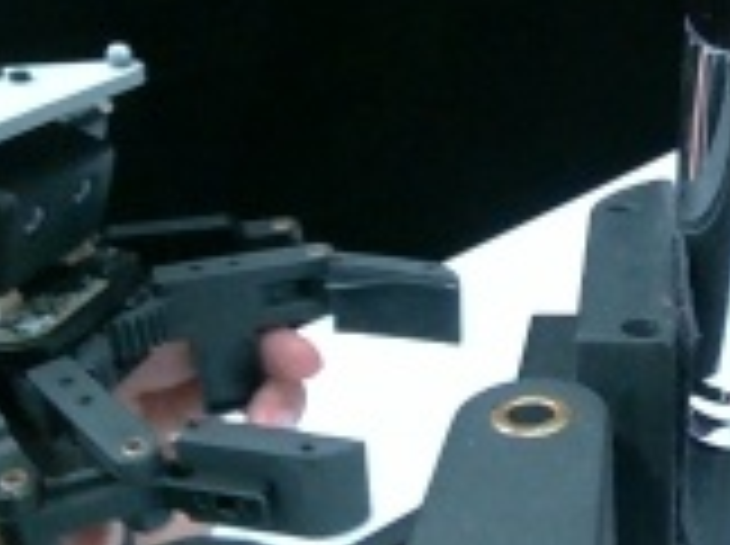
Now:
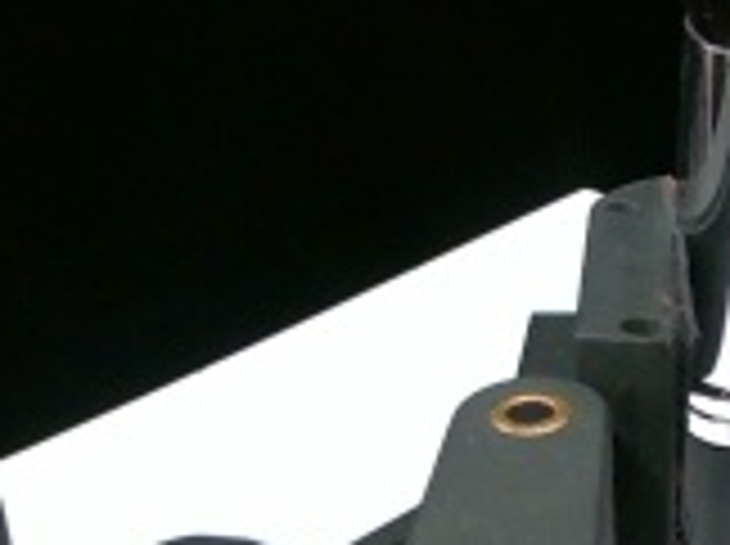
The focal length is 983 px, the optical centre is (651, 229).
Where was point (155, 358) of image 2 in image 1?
hidden
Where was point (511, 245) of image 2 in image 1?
hidden
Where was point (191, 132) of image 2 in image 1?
[390, 107]
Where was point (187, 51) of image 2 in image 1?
[384, 32]
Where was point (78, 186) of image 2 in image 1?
[296, 158]
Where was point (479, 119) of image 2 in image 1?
[647, 87]
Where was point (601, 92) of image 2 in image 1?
out of view
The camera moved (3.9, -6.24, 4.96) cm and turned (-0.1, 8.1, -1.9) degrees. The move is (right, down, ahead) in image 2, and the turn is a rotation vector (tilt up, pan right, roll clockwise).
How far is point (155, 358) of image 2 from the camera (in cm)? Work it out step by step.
Match in image 1: hidden, so can't triangulate
Depth by eye ≈ 123.2 cm
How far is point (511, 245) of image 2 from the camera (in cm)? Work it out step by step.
Match in image 1: hidden, so can't triangulate
Depth by eye ≈ 56.2 cm
